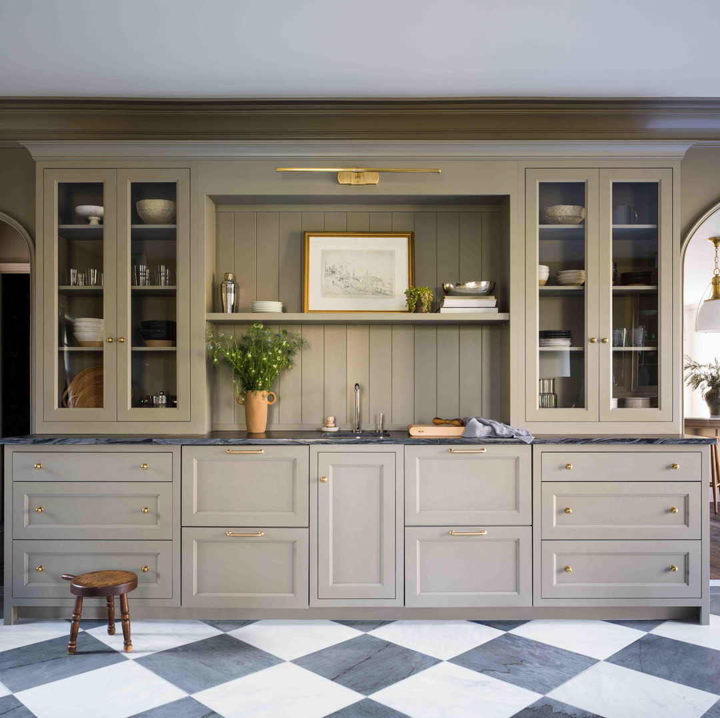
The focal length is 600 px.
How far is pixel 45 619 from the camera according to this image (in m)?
2.92

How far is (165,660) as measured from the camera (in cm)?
249

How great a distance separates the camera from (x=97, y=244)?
10.1ft

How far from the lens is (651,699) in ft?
7.22

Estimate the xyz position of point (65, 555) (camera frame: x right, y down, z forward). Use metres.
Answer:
(-1.40, 0.94, 2.88)

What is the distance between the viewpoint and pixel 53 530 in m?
2.88

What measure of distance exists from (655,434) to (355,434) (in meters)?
1.52

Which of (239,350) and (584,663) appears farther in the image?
(239,350)

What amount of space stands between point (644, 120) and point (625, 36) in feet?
2.27

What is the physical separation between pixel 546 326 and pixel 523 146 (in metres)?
0.91

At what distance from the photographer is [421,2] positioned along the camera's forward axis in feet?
7.41

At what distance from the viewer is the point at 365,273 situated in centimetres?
329

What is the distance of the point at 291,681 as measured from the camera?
232cm

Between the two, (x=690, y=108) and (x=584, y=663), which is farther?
(x=690, y=108)

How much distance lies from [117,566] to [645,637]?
8.07 feet

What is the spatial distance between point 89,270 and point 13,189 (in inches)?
29.2

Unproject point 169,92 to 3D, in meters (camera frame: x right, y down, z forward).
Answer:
(-0.92, -1.29, 2.92)

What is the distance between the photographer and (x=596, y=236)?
3.06 m

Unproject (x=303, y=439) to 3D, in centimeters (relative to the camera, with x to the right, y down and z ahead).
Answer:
(-27, 39, 288)

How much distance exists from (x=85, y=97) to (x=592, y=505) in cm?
316
